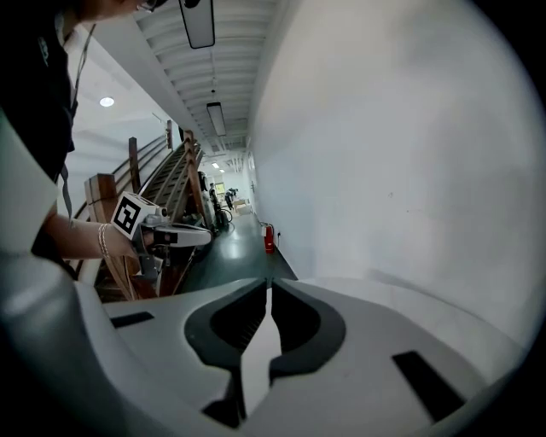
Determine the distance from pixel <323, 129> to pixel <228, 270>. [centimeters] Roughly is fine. 179 centimeters
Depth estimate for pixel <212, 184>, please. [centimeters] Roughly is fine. 426 centimeters
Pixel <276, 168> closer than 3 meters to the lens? yes
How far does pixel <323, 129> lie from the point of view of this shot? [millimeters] 487 millimeters
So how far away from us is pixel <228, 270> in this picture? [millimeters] 1626 millimeters
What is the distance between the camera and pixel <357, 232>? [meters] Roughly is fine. 0.43 meters
